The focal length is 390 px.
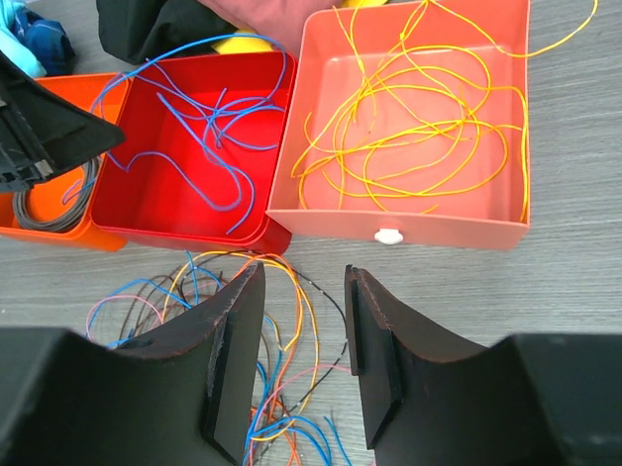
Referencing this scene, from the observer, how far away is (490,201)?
312 millimetres

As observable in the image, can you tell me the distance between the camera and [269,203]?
304mm

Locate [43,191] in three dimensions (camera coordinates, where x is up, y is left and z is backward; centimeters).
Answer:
(5.1, 32.8, -47.1)

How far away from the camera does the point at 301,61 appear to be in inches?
13.39

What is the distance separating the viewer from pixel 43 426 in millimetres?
34

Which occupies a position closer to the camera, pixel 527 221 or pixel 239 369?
pixel 239 369

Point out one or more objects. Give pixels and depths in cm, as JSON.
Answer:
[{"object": "salmon tray", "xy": [410, 218], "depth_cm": 26.2}, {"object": "red tray", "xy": [153, 193], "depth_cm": 41.9}]

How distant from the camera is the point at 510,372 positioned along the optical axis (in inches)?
1.43

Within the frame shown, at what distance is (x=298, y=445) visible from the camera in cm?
30.4

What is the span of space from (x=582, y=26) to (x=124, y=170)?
1.453 feet

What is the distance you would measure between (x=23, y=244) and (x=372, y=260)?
1.372 feet

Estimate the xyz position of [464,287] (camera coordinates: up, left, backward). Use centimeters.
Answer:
(-4.2, -12.0, -30.2)

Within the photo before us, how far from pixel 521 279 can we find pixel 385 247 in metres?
0.106

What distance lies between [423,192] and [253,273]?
233 mm

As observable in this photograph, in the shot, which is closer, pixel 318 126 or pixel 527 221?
pixel 527 221

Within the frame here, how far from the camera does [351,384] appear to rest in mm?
306

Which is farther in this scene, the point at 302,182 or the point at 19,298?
the point at 19,298

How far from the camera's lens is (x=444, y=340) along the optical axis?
7.8 cm
